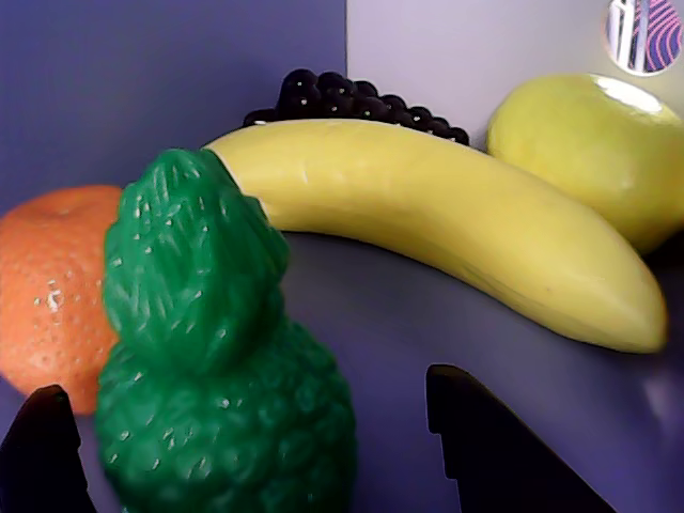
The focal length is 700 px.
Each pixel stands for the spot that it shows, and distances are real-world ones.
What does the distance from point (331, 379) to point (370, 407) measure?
5.8 centimetres

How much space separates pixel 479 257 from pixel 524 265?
0.045 feet

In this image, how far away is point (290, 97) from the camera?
0.844ft

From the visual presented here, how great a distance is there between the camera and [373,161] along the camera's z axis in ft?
0.650

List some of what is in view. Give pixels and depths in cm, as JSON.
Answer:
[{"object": "green pineapple", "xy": [214, 353], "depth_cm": 8.4}, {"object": "yellow banana", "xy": [449, 224], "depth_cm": 18.5}, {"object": "yellow-green fruit", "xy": [589, 149], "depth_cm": 19.6}]

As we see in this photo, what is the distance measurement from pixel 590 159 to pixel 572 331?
0.055 m

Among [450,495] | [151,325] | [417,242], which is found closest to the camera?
[151,325]

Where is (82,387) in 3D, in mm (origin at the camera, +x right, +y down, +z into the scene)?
(-55, 26, 133)

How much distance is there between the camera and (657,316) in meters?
0.156

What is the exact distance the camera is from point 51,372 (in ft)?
0.433

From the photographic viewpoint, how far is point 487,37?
262 mm

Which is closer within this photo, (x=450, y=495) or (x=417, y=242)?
(x=450, y=495)

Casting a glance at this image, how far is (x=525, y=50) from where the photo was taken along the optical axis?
0.839ft

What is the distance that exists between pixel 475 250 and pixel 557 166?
4.1 cm

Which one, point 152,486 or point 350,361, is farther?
point 350,361

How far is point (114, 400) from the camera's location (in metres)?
0.093

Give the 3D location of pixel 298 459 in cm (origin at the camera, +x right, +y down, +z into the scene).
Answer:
(-0.9, 2.7, 9.0)

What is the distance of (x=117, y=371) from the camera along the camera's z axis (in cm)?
9.5
